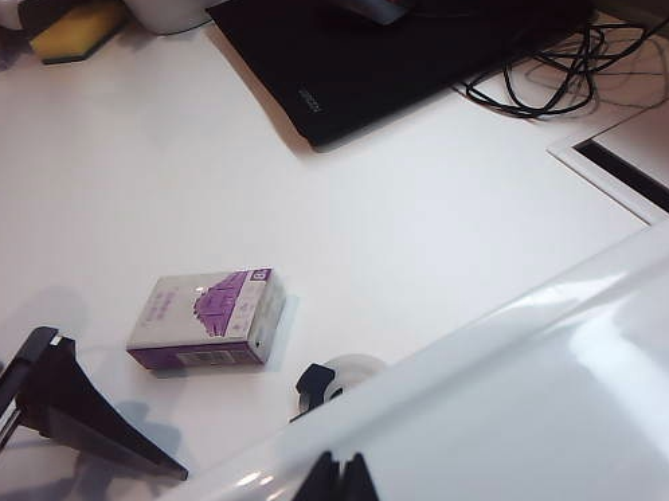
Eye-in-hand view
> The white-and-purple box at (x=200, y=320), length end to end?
3.2in
